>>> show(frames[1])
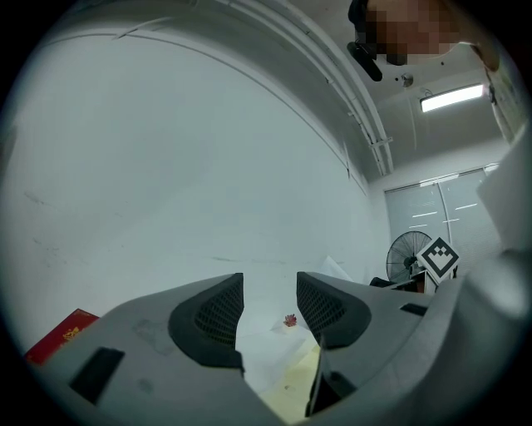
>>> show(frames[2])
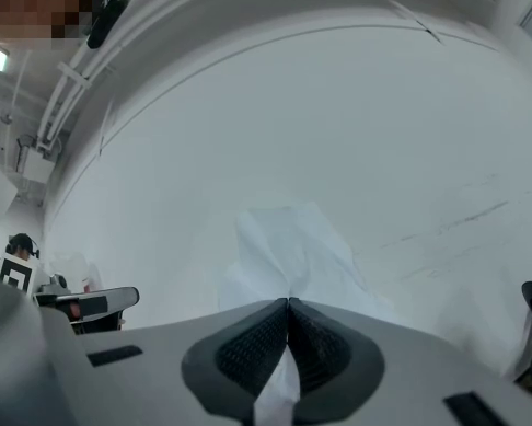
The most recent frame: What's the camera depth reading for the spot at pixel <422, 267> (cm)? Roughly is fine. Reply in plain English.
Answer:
33 cm, roughly.
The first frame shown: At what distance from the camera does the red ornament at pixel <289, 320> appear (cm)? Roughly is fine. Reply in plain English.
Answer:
About 42 cm from the camera.
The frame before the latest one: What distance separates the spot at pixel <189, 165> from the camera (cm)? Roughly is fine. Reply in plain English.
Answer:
36 cm or so.
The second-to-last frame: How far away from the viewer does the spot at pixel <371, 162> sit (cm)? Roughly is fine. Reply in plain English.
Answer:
223 cm from the camera.
